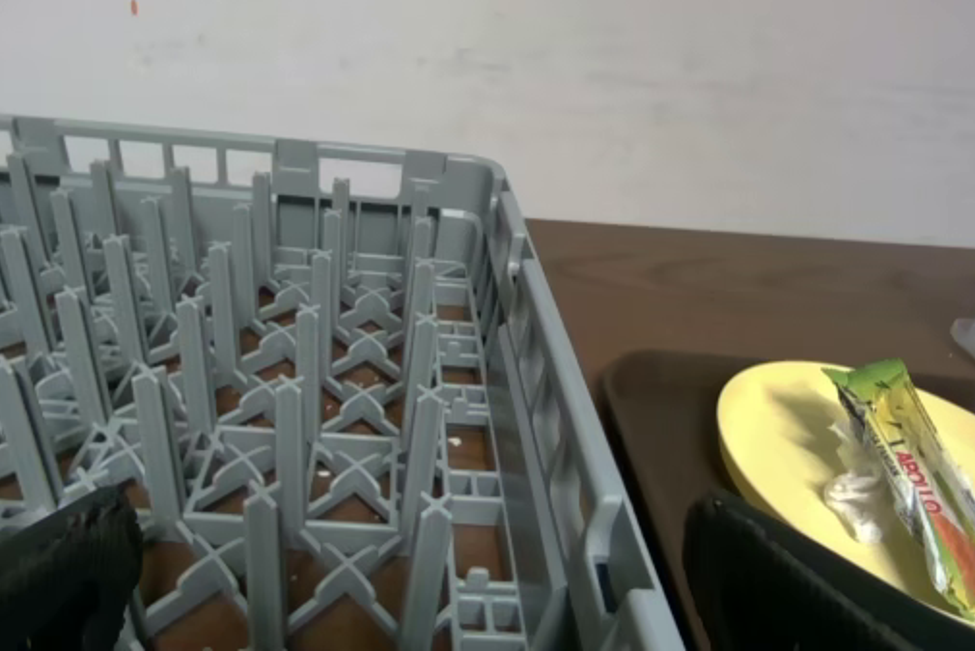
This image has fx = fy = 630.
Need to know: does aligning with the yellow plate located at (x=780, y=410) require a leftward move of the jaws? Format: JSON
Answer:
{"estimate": false}
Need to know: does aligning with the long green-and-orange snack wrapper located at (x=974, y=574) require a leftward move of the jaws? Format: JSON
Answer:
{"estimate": false}
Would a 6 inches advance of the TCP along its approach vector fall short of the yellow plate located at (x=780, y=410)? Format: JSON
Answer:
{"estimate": true}
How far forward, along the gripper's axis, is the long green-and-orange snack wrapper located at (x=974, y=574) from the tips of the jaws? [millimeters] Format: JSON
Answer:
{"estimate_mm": 121}
